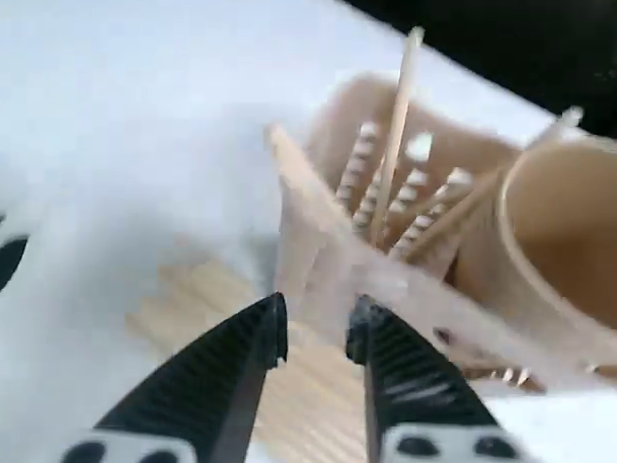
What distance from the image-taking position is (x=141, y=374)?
0.28m

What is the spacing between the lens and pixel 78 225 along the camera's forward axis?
307 millimetres

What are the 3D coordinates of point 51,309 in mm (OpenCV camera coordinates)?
(-158, 48, 283)

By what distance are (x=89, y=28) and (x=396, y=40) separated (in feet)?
0.86

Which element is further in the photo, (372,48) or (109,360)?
(372,48)

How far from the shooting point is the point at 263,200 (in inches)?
13.16

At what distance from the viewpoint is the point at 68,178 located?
1.046 feet

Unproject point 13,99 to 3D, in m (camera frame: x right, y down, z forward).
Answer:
(-0.215, -0.096, 0.336)

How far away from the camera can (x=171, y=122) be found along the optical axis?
0.35 metres

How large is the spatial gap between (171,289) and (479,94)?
30.6cm

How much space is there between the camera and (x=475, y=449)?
76 mm

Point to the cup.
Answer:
(566, 243)

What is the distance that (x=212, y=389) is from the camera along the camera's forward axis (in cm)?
9.3

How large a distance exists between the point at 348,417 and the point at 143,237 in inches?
6.96

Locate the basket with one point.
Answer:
(323,233)

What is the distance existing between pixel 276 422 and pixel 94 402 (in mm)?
106

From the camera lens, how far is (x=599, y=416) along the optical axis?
29.8cm

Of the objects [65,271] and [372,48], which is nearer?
[65,271]
